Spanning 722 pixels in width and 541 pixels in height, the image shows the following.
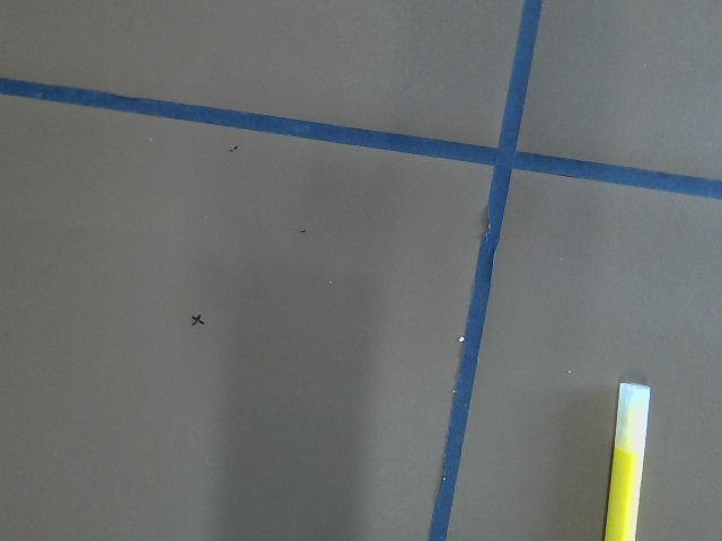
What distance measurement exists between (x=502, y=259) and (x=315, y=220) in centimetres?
11.2

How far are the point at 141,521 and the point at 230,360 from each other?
0.387ft

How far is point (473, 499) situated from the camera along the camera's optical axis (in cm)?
30.8

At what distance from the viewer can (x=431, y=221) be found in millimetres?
306

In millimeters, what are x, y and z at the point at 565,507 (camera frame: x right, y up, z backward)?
(119, -140, -304)

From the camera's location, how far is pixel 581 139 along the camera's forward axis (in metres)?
0.297

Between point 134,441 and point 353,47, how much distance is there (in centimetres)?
27.5

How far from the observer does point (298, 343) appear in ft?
1.034

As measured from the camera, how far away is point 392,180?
30.7 centimetres

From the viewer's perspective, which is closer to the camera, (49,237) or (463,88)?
(463,88)

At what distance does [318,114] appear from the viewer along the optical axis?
0.310m

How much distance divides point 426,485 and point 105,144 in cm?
28.5

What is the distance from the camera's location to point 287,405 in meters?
0.317

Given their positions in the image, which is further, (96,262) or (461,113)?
(96,262)

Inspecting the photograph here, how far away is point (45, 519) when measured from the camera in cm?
33.2

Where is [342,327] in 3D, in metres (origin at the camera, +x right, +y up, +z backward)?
(-0.012, -0.035, -0.312)

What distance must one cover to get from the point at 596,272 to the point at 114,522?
332mm

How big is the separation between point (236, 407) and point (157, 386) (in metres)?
0.052

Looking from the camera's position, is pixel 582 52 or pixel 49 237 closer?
pixel 582 52

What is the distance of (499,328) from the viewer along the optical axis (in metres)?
0.304

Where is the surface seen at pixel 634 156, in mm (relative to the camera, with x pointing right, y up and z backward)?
(154, 64, -295)
